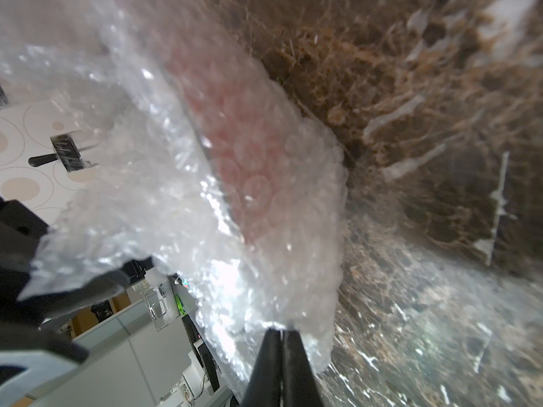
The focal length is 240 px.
The camera's distance to the point at (261,388) comes out to 64 millimetres.
Of the point at (29,154) and the point at (512,33), the one with the larger depth is the point at (29,154).
Depth comparison of the point at (354,349) and the point at (480,135): the farther is the point at (354,349).
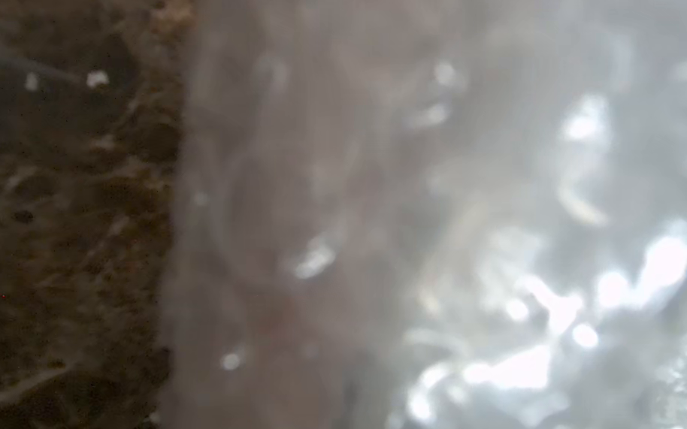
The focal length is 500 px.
The camera's distance to the point at (155,202) comes out to 92 millimetres.
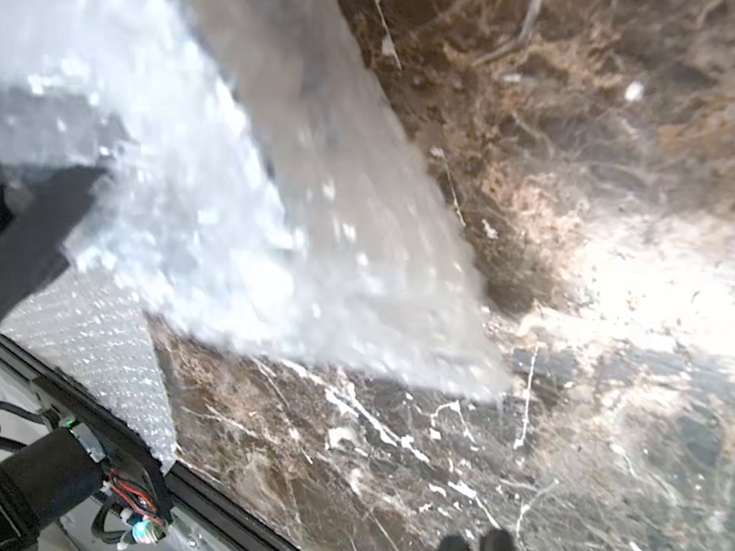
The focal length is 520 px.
The camera's distance to the point at (83,247) comes out to 174 millimetres.
